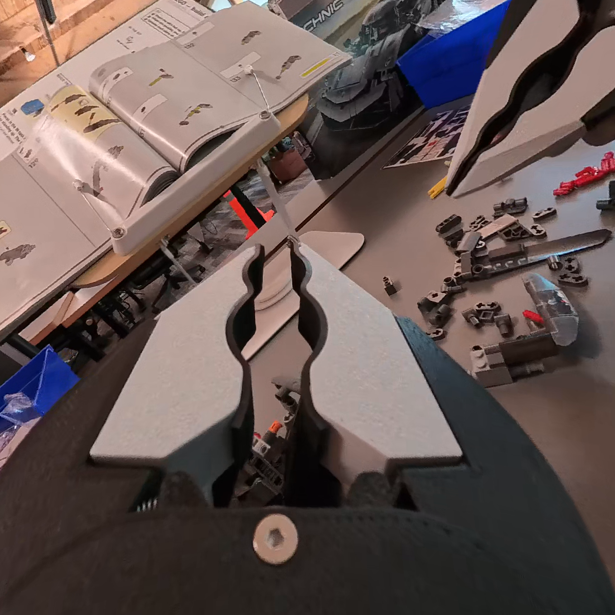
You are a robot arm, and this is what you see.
* **true distance pixel 470,260 to pixel 337,42:** 55 cm.
* **greater camera distance (pixel 43,154, pixel 337,42):** Pixel 337,42.
* **more distant: pixel 179,351 or pixel 56,383:** Pixel 56,383.
* **depth to pixel 3,403:** 55 cm.
* **pixel 3,403 / pixel 179,351 distance:** 66 cm.
